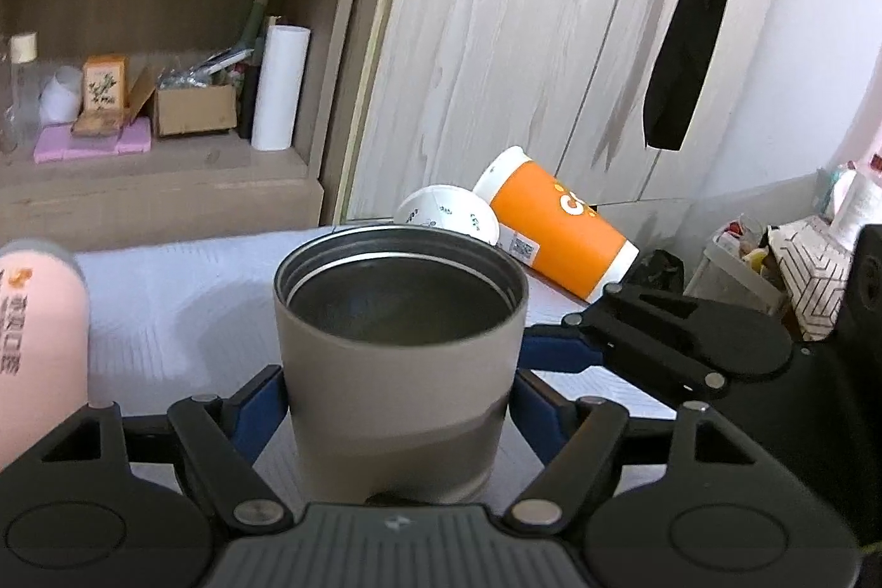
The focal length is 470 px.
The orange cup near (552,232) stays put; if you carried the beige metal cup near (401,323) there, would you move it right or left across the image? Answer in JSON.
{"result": "right"}
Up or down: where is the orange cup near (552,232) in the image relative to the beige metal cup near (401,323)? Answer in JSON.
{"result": "up"}
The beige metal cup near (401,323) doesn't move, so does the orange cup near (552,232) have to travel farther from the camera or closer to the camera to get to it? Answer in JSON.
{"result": "closer"}
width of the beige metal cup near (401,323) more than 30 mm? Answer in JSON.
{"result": true}
